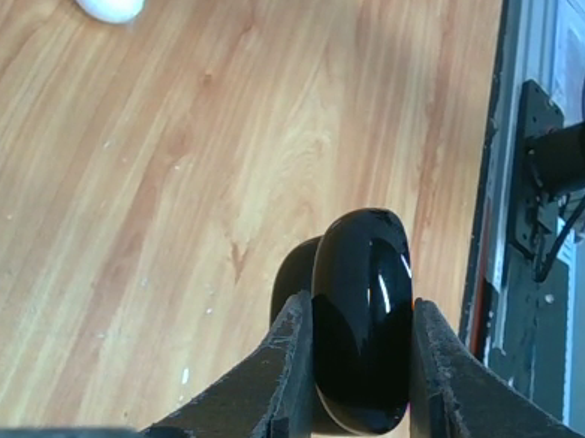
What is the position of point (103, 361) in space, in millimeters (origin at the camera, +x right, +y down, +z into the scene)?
(-90, 69, 325)

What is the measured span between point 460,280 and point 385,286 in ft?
1.296

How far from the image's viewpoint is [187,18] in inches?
16.07

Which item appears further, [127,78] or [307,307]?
[127,78]

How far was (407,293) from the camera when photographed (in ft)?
0.479

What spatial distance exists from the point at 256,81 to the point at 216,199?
92mm

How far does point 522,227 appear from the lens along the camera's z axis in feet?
1.919

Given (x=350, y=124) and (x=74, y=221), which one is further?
(x=350, y=124)

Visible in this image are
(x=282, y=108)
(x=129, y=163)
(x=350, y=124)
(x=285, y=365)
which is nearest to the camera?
(x=285, y=365)

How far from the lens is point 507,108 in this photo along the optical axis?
628 millimetres

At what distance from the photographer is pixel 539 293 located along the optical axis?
0.581 m

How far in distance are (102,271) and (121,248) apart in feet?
0.052

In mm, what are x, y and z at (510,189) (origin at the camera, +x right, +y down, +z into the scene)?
(206, -28, 590)

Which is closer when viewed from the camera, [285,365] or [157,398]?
[285,365]

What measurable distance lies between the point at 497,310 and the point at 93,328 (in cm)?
34.5

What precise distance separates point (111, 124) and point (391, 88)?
245mm

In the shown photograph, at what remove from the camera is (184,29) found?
40.5 centimetres

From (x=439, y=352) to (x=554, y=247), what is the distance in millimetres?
543

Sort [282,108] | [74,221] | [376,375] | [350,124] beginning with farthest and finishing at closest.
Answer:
[350,124]
[282,108]
[74,221]
[376,375]

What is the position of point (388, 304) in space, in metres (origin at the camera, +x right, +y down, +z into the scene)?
(0.021, 0.019, 0.139)

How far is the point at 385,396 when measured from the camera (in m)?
0.134

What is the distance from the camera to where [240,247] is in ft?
1.282

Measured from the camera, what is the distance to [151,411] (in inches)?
13.11
